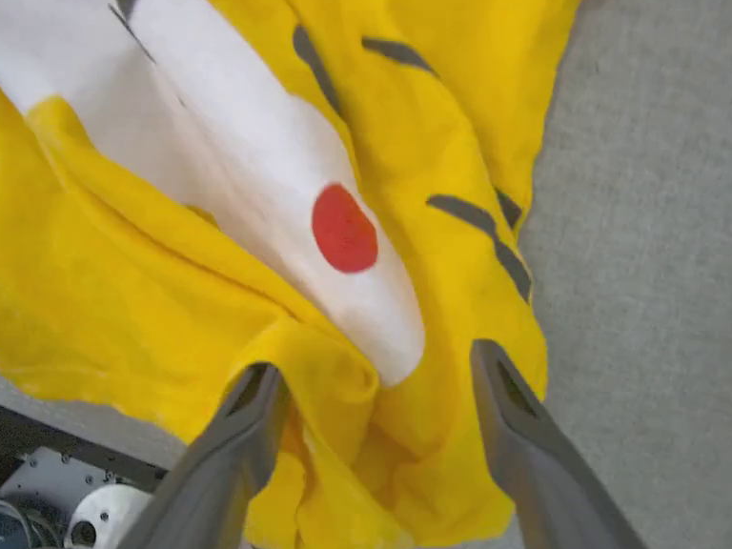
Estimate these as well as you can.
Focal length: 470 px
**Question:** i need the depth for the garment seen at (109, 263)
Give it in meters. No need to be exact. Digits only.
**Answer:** 0.15

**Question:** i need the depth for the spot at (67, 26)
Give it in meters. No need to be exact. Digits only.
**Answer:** 0.13

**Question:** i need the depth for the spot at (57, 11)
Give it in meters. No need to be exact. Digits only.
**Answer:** 0.13

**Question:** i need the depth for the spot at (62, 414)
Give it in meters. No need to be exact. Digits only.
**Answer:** 0.19

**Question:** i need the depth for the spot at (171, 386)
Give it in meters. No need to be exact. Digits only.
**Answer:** 0.15

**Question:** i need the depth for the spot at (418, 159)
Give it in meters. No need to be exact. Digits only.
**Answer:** 0.14

